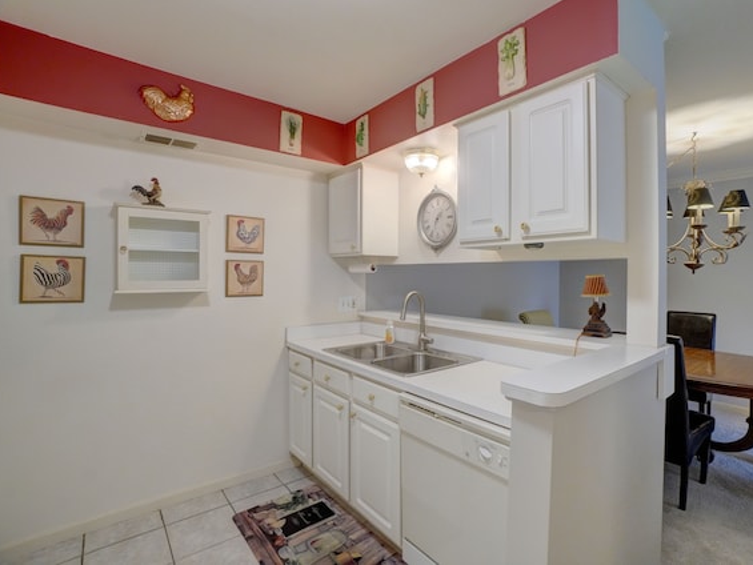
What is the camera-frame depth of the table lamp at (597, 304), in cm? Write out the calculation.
Edge pixels: (597, 275), (596, 337)
Physical size across the line of sight: about 31.3 cm
Apparent size = sqrt((597 - 596)^2 + (337 - 275)^2) = 62 px
Focal length: about 380 px
Distance = focal length * physical size / apparent size = 380 * 31.3 / 62 = 191.8 cm
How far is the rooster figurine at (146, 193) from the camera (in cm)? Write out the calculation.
Edge pixels: (131, 190), (162, 190)
Physical size across the line of sight: about 17.0 cm
Apparent size = 162 - 131 = 31 px
Distance = focal length * physical size / apparent size = 380 * 17.0 / 31 = 208.4 cm
